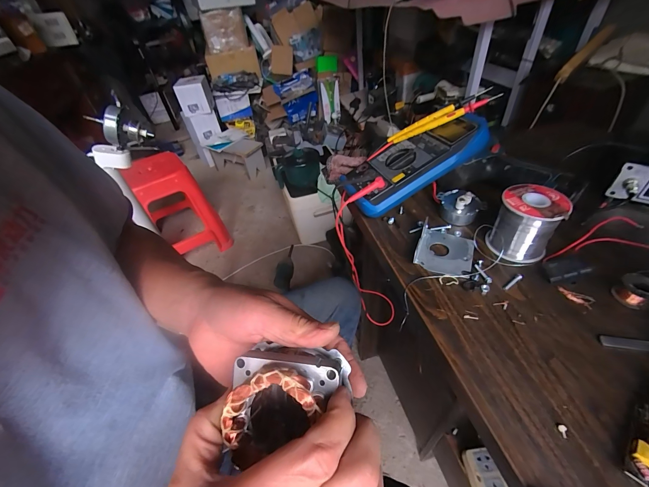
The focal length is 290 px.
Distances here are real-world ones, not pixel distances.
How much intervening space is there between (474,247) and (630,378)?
16.8 cm

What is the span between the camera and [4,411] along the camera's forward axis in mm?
181

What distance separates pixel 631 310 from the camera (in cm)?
27.5

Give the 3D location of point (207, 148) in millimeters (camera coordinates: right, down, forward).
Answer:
(-829, -673, 2034)

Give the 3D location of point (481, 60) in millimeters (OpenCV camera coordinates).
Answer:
(620, -722, 1138)

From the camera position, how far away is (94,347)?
23.6 cm

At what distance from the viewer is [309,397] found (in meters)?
0.171

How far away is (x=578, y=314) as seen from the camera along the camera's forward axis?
0.278 m

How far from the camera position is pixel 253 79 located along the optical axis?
7.416ft

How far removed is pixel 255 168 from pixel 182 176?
84.6 cm

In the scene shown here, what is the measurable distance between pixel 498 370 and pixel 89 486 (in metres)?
0.359

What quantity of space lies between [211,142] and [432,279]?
2.083 metres

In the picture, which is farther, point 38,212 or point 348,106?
point 348,106

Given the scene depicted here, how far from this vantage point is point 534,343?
0.262 metres

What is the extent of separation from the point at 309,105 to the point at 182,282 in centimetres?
215.4

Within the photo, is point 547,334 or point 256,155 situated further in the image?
point 256,155

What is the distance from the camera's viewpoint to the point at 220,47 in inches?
92.63

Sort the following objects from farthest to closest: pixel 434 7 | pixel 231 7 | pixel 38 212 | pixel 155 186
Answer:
1. pixel 231 7
2. pixel 155 186
3. pixel 434 7
4. pixel 38 212

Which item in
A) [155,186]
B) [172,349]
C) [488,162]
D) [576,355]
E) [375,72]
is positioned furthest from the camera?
[375,72]

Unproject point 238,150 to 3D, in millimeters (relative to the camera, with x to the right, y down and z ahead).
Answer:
(-560, -603, 1874)

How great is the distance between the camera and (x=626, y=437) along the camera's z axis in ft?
0.679

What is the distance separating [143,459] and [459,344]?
32.2cm
